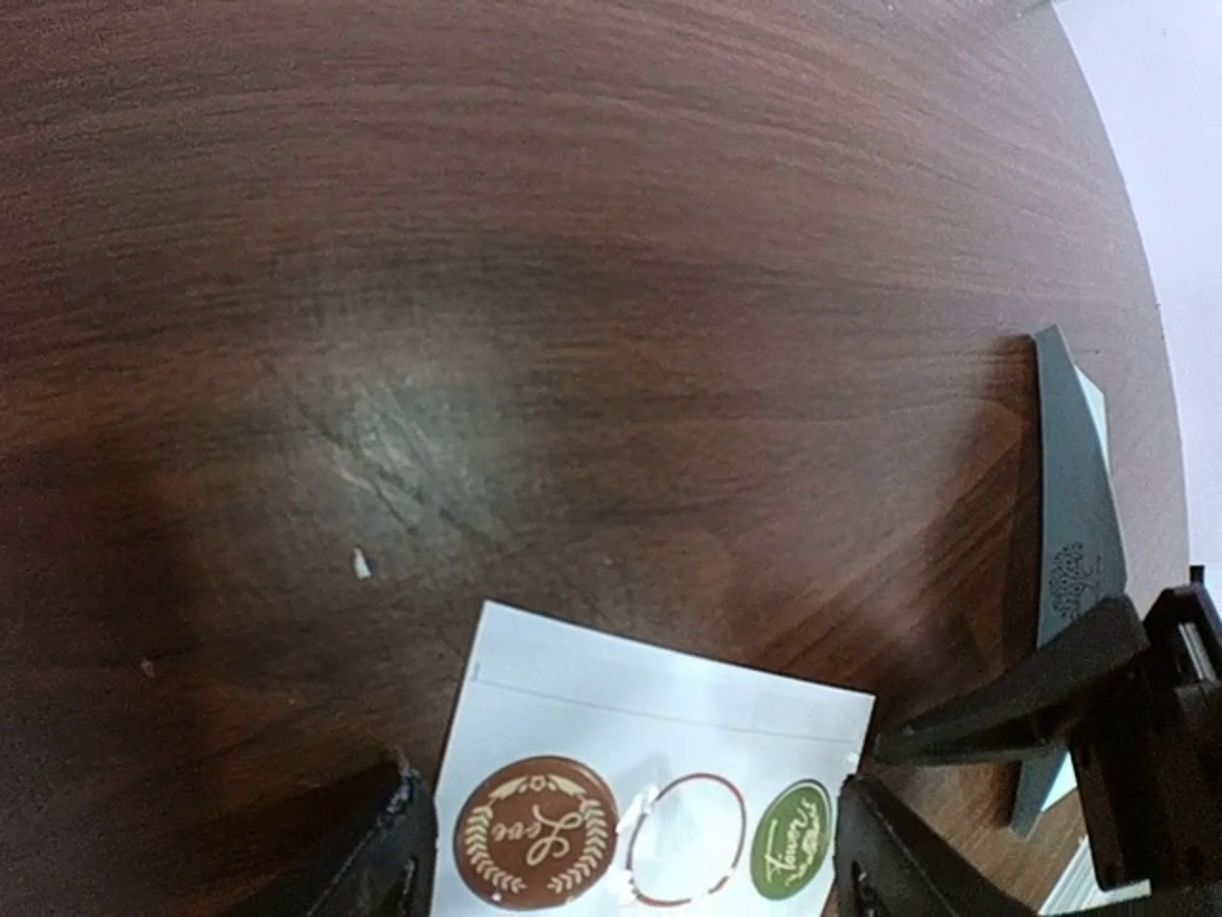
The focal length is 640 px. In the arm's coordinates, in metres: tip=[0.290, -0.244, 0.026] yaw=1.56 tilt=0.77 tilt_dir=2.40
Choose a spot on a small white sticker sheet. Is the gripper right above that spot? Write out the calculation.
Small white sticker sheet: at (625, 774)
Where the gripper would land: (569, 772)
Gap right in the image ≈ 0.013 m
Gap up in the image ≈ -0.003 m
Image right, in the arm's axes = (cos(yaw), sin(yaw)) = (cos(1.56), sin(1.56)) = (0.011, 1.000)
Image up, in the arm's axes = (-sin(yaw), cos(yaw)) = (-1.000, 0.011)
Move = gap right × image right + gap up × image up = 0.013 × (0.011, 1.000) + (-0.003) × (-1.000, 0.011) = (0.003, 0.013) m
New position = tip + move = (0.290, -0.244) + (0.003, 0.013) = (0.293, -0.231) m
Distance to move = √(0.003² + 0.013²) = 0.013 m
Lined up (within 0.02 m)? 0.013 < 0.02, so yes
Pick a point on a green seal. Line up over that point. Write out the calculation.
Green seal: at (791, 841)
Where the gripper would land: (569, 772)
Gap right in the image ≈ 0.063 m
Gap up in the image ≈ -0.033 m
Image right, in the arm's axes = (cos(yaw), sin(yaw)) = (cos(1.56), sin(1.56)) = (0.011, 1.000)
Image up, in the arm's axes = (-sin(yaw), cos(yaw)) = (-1.000, 0.011)
Move = gap right × image right + gap up × image up = 0.063 × (0.011, 1.000) + (-0.033) × (-1.000, 0.011) = (0.034, 0.063) m
New position = tip + move = (0.290, -0.244) + (0.034, 0.063) = (0.324, -0.181) m
Distance to move = √(0.034² + 0.063²) = 0.072 m
Lined up to begin with (within 0.02 m)? 0.072 ≥ 0.02, so no
